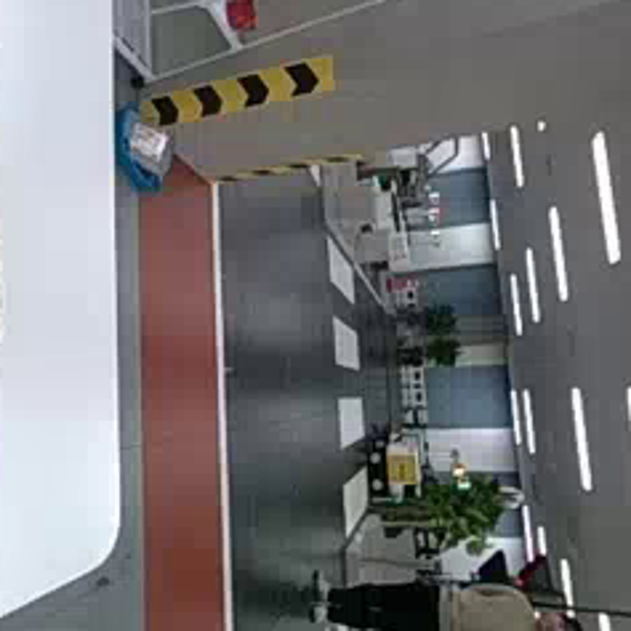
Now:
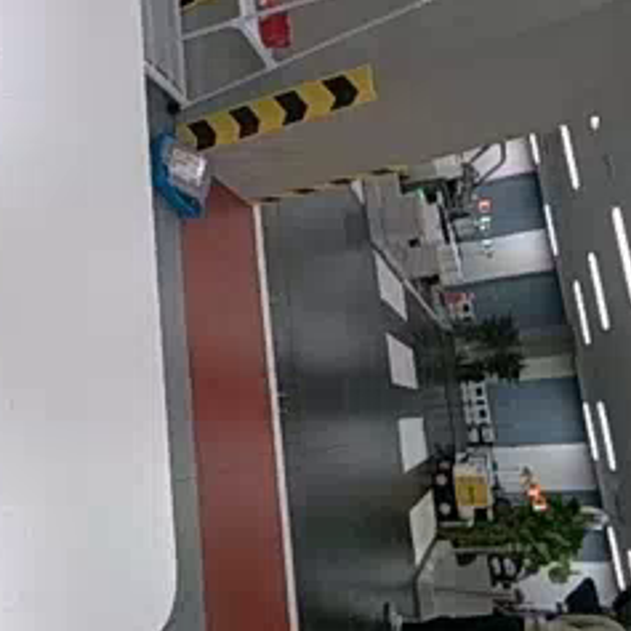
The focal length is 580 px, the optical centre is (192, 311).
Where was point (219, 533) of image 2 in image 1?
[161, 500]
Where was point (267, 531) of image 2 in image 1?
[207, 499]
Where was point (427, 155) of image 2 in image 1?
[382, 146]
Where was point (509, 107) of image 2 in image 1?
[465, 107]
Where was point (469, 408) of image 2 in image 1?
[407, 391]
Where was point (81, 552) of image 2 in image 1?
[41, 495]
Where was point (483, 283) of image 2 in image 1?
[427, 271]
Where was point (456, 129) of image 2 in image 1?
[411, 126]
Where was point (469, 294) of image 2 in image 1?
[415, 281]
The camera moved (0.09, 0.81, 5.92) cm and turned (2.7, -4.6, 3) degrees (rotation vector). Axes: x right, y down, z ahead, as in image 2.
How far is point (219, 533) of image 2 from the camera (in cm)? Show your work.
Match in image 1: (161, 500)
Lens distortion: small
Corrected for the turn = (161, 500) rotated by (-2.7, 4.6, -3) degrees = (218, 531)
Shift in y = 531 - 533 = -2 px, too small to triangulate
Depth ≈ 220.6 cm
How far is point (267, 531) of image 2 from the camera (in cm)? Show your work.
Match in image 1: (207, 499)
Lens distortion: small
Corrected for the turn = (207, 499) rotated by (-2.7, 4.6, -3) degrees = (265, 529)
Shift in x = 265 - 267 = -2 px, too small to triangulate
Depth ≈ 261.4 cm
